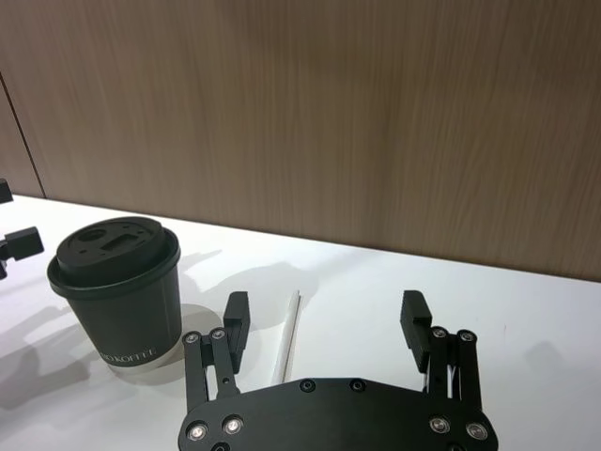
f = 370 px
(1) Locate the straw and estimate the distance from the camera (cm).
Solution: (289, 333), 33 centimetres
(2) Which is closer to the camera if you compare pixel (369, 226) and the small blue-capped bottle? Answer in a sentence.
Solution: I can't see the small blue-capped bottle here.
